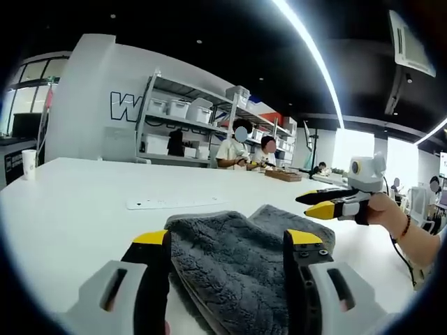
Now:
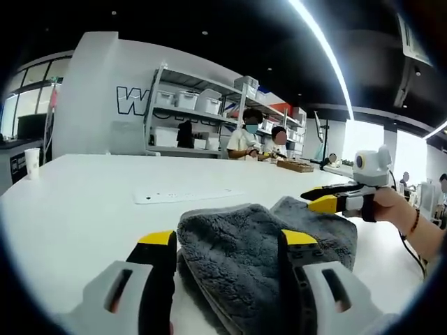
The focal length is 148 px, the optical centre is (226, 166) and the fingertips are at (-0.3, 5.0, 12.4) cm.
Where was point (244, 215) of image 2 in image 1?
[221, 220]
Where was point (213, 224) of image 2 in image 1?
[193, 226]
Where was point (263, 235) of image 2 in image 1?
[239, 238]
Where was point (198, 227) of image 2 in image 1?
[180, 229]
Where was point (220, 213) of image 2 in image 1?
[200, 218]
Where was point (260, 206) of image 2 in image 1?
[237, 213]
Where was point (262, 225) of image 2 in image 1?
[238, 230]
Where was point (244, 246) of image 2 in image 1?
[220, 247]
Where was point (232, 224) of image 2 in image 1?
[211, 227]
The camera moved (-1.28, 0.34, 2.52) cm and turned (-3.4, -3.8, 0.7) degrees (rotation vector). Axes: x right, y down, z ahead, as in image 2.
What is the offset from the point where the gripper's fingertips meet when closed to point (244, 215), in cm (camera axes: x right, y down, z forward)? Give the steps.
Same point in image 1: (221, 220)
Lens distortion: small
Without the rotation = (221, 220) rotated by (3.4, 3.8, -0.7) degrees = (231, 210)
Disparity in x = 231 − 244 = -13 px
Pixels from centre = 231 − 226 = 5 px
Depth = (focal length × move right − pixels from centre × move ahead) / disparity = (148 × (-1.28) − 5 × 2.52) / (-13) = (-189.44 − 12.6) / (-13) = -202.04 / (-13) = 15.5 cm
Right of the camera ≈ 2.0 cm
Down from the camera ≈ 5.3 cm
From the fingertips = (right, down, depth) − fingertips = (2.0, 5.3, 15.5) − (-0.3, 5.0, 12.4) = (2.3, 0.3, 3.1) cm
Between the fingers? no
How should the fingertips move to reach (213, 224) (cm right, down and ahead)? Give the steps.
Same point in image 1: (193, 226)
Lens distortion: small
Without the rotation = (193, 226) rotated by (3.4, 3.8, -0.7) degrees = (204, 216)
Disparity in x = 204 − 213 = -9 px, too small to triangulate
Estimated depth ≈ 13.2 cm
Right of the camera ≈ -1.2 cm
Down from the camera ≈ 5.4 cm
From the fingertips = (right, down, depth) − fingertips = (-1.2, 5.4, 13.2) − (-0.3, 5.0, 12.4) = (-0.9, 0.4, 0.8) cm
Between the fingers? maybe
